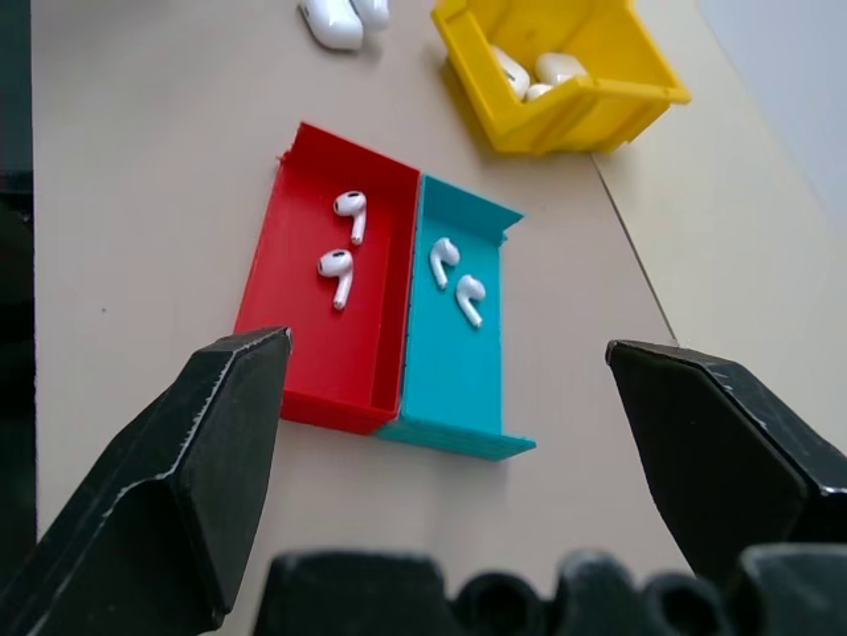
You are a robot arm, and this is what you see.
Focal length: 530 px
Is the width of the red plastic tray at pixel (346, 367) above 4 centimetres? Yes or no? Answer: yes
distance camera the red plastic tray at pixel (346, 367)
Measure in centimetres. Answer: The camera is 26 centimetres from the red plastic tray at pixel (346, 367).
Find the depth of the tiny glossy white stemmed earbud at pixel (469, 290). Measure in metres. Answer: I'd estimate 0.31 metres.
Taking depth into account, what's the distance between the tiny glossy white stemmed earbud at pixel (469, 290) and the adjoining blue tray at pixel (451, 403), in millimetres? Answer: The distance is about 69 millimetres.
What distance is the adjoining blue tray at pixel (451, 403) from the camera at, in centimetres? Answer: Somewhere near 28 centimetres.
